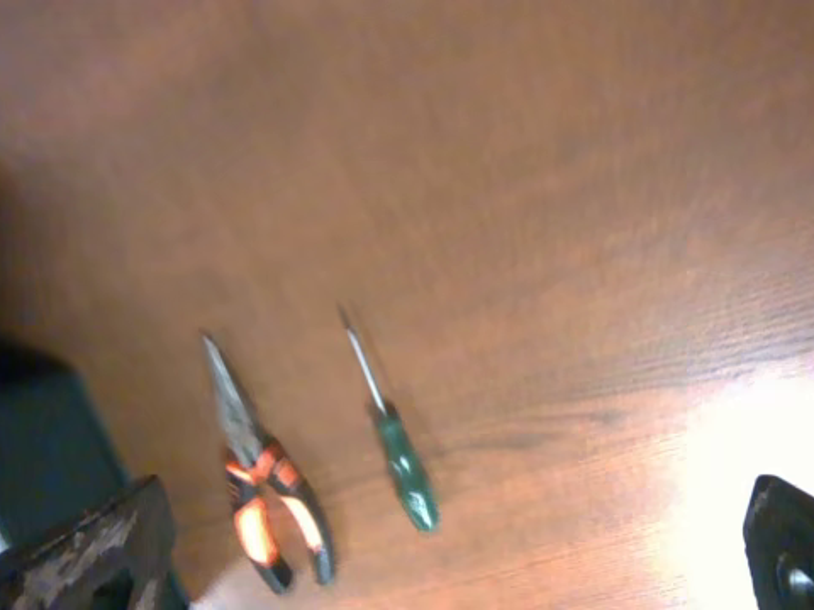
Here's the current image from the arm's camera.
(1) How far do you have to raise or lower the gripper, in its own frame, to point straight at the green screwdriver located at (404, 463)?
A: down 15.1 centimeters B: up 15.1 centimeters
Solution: A
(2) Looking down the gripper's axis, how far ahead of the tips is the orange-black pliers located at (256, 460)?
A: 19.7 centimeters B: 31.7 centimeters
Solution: A
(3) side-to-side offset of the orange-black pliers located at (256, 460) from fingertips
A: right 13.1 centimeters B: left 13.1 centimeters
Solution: B
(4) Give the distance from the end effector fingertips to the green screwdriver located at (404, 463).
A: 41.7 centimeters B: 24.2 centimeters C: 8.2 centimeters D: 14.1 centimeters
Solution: B
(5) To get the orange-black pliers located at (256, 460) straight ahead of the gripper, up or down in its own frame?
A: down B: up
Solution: A
